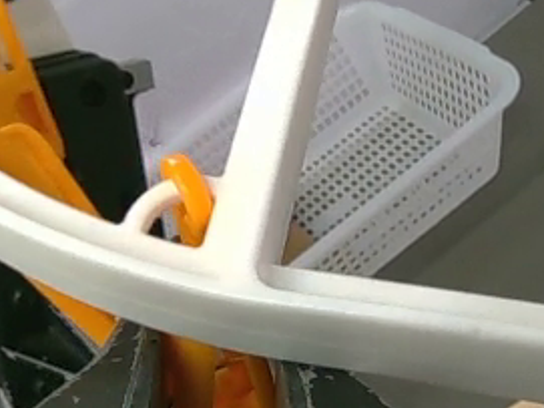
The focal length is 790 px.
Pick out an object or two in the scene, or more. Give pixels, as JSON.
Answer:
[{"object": "hanger", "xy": [292, 83]}]

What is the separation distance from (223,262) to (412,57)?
2.310ft

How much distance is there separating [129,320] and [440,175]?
1.852ft

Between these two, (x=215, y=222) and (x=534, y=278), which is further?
(x=534, y=278)

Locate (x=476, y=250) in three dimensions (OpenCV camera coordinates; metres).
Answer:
(0.174, 0.039, 0.675)

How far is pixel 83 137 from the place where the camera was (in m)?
0.22

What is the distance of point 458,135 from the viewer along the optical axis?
63.7 cm

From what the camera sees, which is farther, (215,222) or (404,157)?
(404,157)

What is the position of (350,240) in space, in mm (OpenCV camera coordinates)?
(65, 30, 656)

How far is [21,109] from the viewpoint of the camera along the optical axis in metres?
0.20

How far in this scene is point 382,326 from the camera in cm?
10.2

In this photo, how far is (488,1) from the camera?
0.92 m

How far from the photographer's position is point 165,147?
2.639 ft

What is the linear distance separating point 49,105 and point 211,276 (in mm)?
122

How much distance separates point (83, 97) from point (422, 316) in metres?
0.14

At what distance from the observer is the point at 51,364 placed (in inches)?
8.85

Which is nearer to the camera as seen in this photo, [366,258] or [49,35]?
[49,35]

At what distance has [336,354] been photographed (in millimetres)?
106
